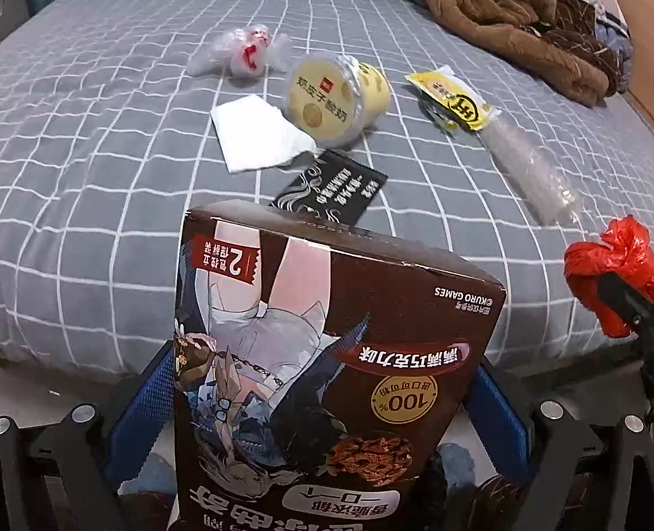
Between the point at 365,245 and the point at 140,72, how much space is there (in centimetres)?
39.8

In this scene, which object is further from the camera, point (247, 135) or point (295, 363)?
point (247, 135)

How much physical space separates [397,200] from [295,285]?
0.655 ft

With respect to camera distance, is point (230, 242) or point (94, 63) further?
point (94, 63)

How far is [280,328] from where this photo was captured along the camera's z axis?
3.29 inches

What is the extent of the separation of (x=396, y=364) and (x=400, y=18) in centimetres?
78.2

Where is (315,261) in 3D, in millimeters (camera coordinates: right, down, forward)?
(-3, -1, 81)

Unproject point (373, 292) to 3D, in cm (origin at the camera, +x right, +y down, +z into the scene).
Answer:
(1.1, 0.7, 8.2)

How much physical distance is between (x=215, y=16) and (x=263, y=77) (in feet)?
0.905

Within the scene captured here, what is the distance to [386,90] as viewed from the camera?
0.925 feet

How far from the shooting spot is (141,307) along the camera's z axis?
7.80 inches

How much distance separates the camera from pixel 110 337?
0.651 feet

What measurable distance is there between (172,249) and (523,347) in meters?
0.284

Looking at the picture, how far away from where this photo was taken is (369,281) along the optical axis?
0.081 m

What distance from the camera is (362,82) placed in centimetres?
24.6

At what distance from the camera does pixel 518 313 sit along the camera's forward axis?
24.2cm

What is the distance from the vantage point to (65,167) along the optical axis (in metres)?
0.229

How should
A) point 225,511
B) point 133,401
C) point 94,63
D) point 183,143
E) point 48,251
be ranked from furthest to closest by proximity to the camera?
point 94,63, point 183,143, point 48,251, point 225,511, point 133,401

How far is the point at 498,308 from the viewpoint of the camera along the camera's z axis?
3.33 inches

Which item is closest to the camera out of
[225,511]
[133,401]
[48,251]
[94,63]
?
[133,401]

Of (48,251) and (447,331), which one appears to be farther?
(48,251)

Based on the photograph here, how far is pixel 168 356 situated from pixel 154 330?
12.8 centimetres

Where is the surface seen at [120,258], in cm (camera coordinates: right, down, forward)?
(-13.9, -0.4, 19.8)
